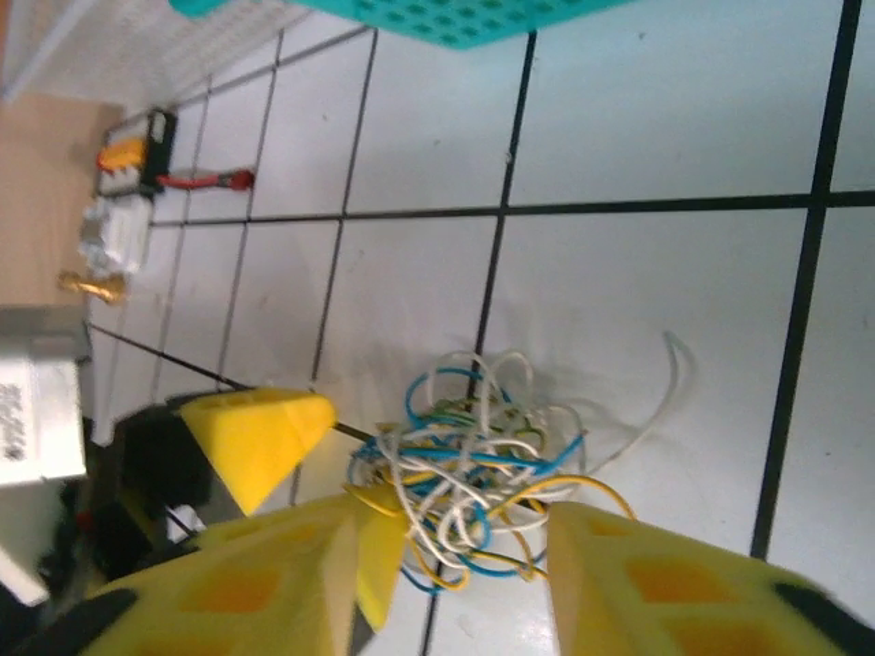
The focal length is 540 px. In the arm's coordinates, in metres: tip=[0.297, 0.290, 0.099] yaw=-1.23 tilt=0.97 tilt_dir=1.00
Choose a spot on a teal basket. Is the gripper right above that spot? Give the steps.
Teal basket: pixel (454, 23)
Going straight down, the gripper lands at: (648, 504)
Offset right in the image ≈ -0.036 m
Offset up in the image ≈ 0.165 m
Image right, in the arm's axes = (cos(yaw), sin(yaw)) = (cos(-1.23), sin(-1.23)) = (0.334, -0.942)
Image up, in the arm's axes = (-sin(yaw), cos(yaw)) = (0.942, 0.334)
Move = offset right · image right + offset up · image up = -0.036 · (0.334, -0.942) + 0.165 · (0.942, 0.334) = (0.143, 0.089) m
Target = tip + move = (0.297, 0.290) + (0.143, 0.089) = (0.440, 0.379) m
Distance to move = √(0.143² + 0.089²) = 0.168 m
Lined up (within 0.02 m)? 0.168 ≥ 0.02, so no
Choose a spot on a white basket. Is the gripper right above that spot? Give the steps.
White basket: pixel (131, 53)
Going straight down, the gripper lands at: (648, 504)
Offset right in the image ≈ -0.266 m
Offset up in the image ≈ 0.266 m
Image right, in the arm's axes = (cos(yaw), sin(yaw)) = (cos(-1.23), sin(-1.23)) = (0.334, -0.942)
Image up, in the arm's axes = (-sin(yaw), cos(yaw)) = (0.942, 0.334)
Move = offset right · image right + offset up · image up = -0.266 · (0.334, -0.942) + 0.266 · (0.942, 0.334) = (0.162, 0.339) m
Target = tip + move = (0.297, 0.290) + (0.162, 0.339) = (0.459, 0.629) m
Distance to move = √(0.162² + 0.339²) = 0.376 m
Lined up (within 0.02 m)? 0.376 ≥ 0.02, so no
